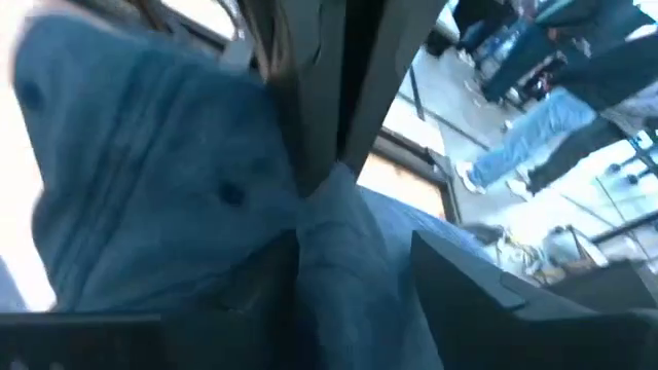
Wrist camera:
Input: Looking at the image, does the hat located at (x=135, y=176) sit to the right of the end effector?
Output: no
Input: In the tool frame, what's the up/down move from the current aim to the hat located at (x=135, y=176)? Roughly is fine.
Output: up 3cm
